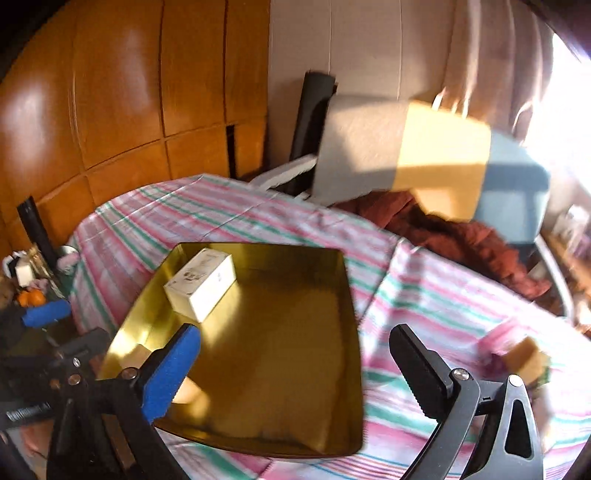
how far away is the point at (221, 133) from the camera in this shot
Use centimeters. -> Roughly 102.7 cm.
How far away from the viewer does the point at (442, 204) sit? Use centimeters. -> It's 77.1 cm away.
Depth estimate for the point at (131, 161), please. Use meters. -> Close to 0.673 m.
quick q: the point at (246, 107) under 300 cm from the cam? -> Yes.
